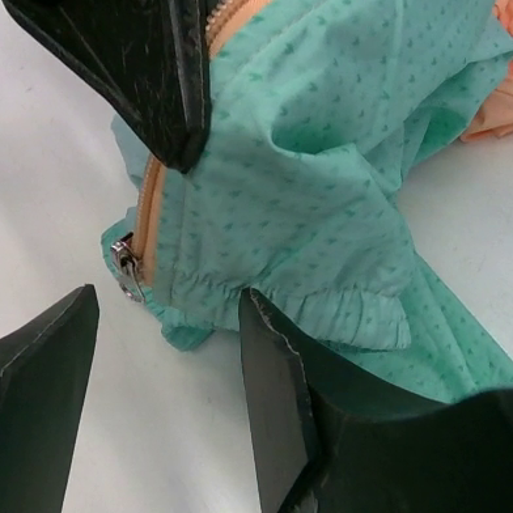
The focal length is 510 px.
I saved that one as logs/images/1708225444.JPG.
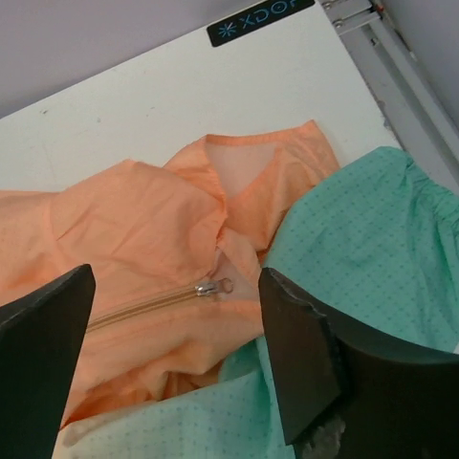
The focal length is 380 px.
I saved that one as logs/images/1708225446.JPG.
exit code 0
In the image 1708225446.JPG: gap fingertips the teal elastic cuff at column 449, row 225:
0.211 metres
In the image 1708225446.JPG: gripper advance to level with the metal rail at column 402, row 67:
0.251 metres
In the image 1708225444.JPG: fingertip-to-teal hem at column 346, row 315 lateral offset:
0.056 metres right
